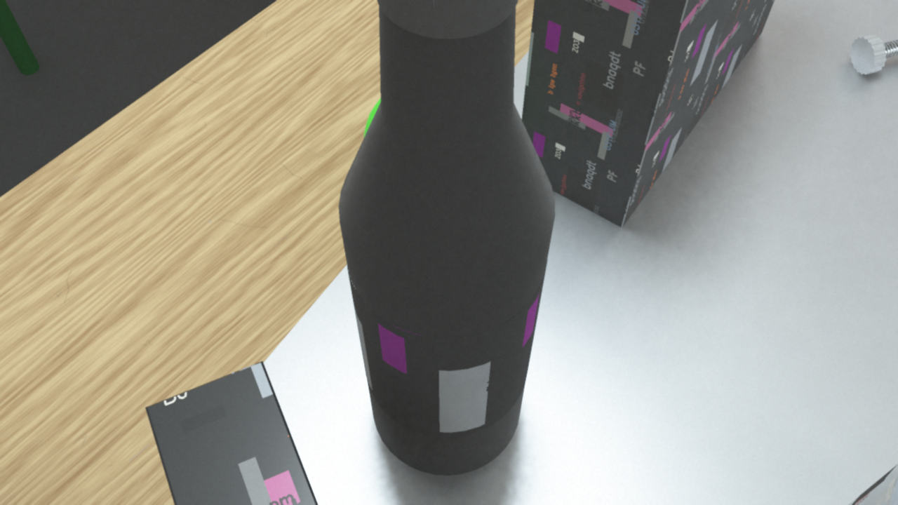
Operator: Compute the depth of the spot at pixel 499,428 in camera coordinates. Use centimeters.
Robot: 32.9 cm.
Operator: Compute the depth of the spot at pixel 478,246 in camera coordinates. Use centimeters.
Robot: 22.6 cm.
Operator: Compute the depth of the spot at pixel 595,69 in camera coordinates. Use centimeters.
Robot: 35.0 cm.
Operator: Compute the depth of the spot at pixel 547,278 in camera coordinates. Use centimeters.
Robot: 40.0 cm.
Operator: Compute the depth of the spot at pixel 671,205 in camera coordinates. Use centimeters.
Robot: 42.1 cm.
Operator: Compute the depth of the spot at pixel 144,257 in camera coordinates. Use centimeters.
Robot: 40.5 cm.
Operator: What distance separates the spot at pixel 686,291 from the camera? Use centimeters.
Robot: 39.6 cm.
Operator: In three-dimensional space, how far apart are the spot at pixel 686,291 and the spot at pixel 595,69? Use centimeters.
Robot: 11.0 cm.
